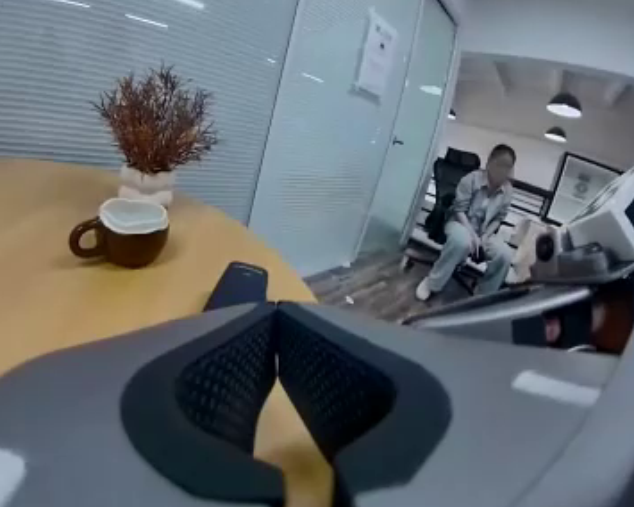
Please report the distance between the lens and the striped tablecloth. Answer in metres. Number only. Not in frame
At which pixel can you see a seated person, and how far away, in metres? [475, 224], 1.86m
